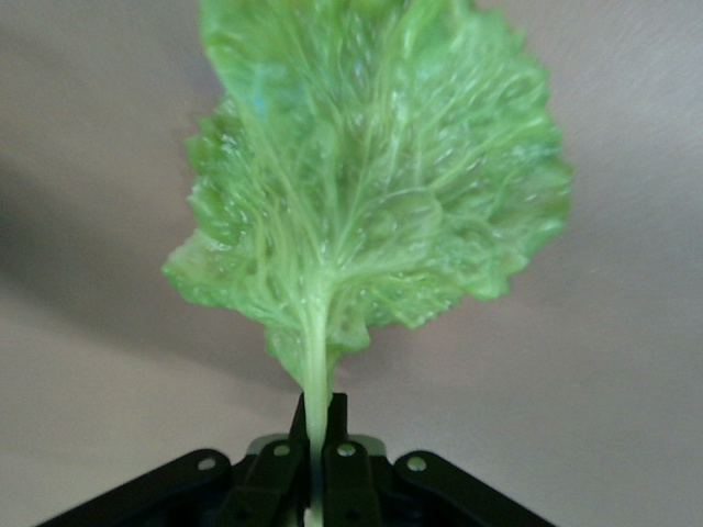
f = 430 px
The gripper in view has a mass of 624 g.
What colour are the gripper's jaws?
Black.
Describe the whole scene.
A black gripper at the bottom of the photo pinches the pale stem of a leafy green that looks like lettuce. The leaf has ruffled edges and visible veins, and it fans out above the jaws. Behind it is a plain greyish-beige surface with a soft shadow on the left.
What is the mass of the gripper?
624 g.
Estimate the distance between the camera and the ruffled green lettuce leaf @ (374, 186). Answer in a sentence.
The distance from the camera to the ruffled green lettuce leaf @ (374, 186) comes out to 0.112 m.
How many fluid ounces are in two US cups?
There are 16 US fluid ounces in two US cups.
In this image, which is closer: point (282, 217) or point (182, 382)? Answer in a sentence.
Of point (282, 217) and point (182, 382), the shallower in depth is point (282, 217).
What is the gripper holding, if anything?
It is holding a leaf by its stem.
